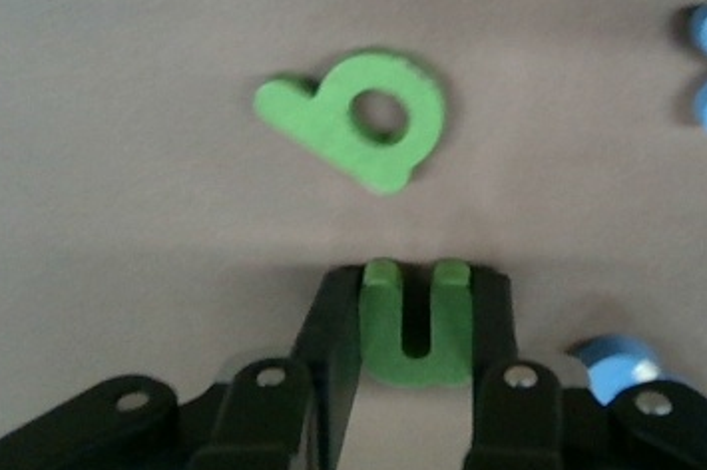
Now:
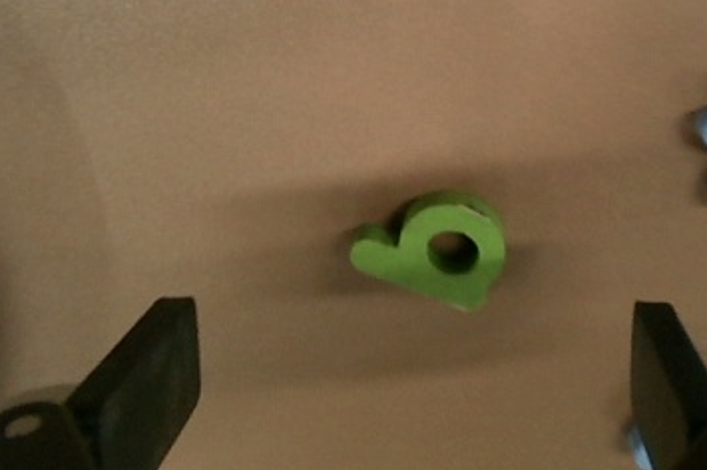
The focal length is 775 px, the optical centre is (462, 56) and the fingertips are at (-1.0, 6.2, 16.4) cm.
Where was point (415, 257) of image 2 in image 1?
[333, 115]
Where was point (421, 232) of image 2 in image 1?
[345, 84]
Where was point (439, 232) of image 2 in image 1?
[367, 88]
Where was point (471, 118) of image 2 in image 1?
out of view
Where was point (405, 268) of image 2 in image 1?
[319, 126]
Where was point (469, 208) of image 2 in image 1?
[408, 66]
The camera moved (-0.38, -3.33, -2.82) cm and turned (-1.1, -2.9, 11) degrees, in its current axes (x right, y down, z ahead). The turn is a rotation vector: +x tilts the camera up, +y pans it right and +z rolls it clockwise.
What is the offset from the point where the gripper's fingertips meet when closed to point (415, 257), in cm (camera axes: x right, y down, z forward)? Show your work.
In image 1: (333, 115)
Lens distortion: small
With the camera's turn undone = (333, 115) rotated by (1.1, 2.9, -11) degrees = (385, 119)
Disparity in y = 119 - 257 = -138 px
Pixels from centre = 119 - 56 = 63 px
Depth = (focal length × move down - pixels from centre × move ahead) / disparity = (775 × (-3.33) - 63 × (-2.82)) / (-138) = (-2580.75 - (-177.66)) / (-138) = -2403.09 / (-138) = 17.4 cm
Right of the camera = (x - centre x) × depth / focal length = (415 - 462) × 17.4 / 775 = -1.1 cm
Down from the camera = (y - centre y) × depth / focal length = (257 - 56) × 17.4 / 775 = 4.5 cm
Offset = (right, down, depth) - fingertips = (-1.1, 4.5, 17.4) - (-1.0, 6.2, 16.4) = (-0.1, -1.7, 1.0) cm
Would the fingertips close on that exact spot? maybe
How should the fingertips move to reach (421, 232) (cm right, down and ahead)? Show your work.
In image 1: (345, 84)
Lens distortion: small
With the camera's turn undone = (345, 84) rotated by (1.1, 2.9, -11) degrees = (391, 87)
Disparity in y = 87 - 232 = -145 px
Pixels from centre = 87 - 56 = 31 px
Depth = (focal length × move down - pixels from centre × move ahead) / disparity = (775 × (-3.33) - 31 × (-2.82)) / (-145) = (-2580.75 - (-87.42)) / (-145) = -2493.33 / (-145) = 17.2 cm
Right of the camera = (x - centre x) × depth / focal length = (421 - 462) × 17.2 / 775 = -0.9 cm
Down from the camera = (y - centre y) × depth / focal length = (232 - 56) × 17.2 / 775 = 3.9 cm
Offset = (right, down, depth) - fingertips = (-0.9, 3.9, 17.2) - (-1.0, 6.2, 16.4) = (0.1, -2.3, 0.8) cm
Would the fingertips close on that exact spot? no
